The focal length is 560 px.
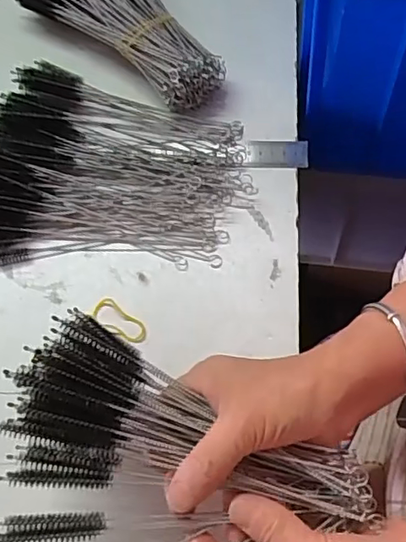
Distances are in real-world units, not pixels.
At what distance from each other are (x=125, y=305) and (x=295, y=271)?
0.431ft

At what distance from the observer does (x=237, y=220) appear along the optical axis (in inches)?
17.68

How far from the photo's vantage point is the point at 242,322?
1.364 feet

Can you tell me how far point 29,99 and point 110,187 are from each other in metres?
0.108

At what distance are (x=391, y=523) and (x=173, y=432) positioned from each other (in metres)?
0.127

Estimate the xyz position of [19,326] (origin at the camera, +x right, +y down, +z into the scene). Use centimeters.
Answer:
(-13.4, 4.1, 42.9)

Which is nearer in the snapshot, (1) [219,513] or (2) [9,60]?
(1) [219,513]

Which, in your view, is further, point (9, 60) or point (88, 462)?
point (9, 60)

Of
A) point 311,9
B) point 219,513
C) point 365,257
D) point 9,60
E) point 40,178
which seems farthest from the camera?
point 365,257

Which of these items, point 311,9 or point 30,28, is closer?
point 311,9

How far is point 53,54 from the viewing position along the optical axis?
52.7 centimetres

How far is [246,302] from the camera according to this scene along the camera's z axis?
0.422 metres

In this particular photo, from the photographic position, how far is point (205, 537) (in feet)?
0.978

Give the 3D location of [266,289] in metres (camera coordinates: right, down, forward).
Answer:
(0.049, 0.015, 0.424)

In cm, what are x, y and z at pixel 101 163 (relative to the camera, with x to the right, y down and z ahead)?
(-8.1, -8.7, 46.7)

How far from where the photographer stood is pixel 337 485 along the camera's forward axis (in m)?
0.299

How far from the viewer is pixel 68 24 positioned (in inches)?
20.47

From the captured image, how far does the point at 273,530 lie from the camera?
284 millimetres

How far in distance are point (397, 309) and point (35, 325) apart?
0.858ft

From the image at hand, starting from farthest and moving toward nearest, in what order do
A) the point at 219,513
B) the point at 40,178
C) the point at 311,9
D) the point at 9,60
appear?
the point at 9,60 > the point at 40,178 > the point at 311,9 > the point at 219,513

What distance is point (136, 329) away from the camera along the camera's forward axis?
0.418m

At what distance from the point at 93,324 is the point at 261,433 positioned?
119 millimetres

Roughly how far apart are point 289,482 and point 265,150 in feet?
0.900
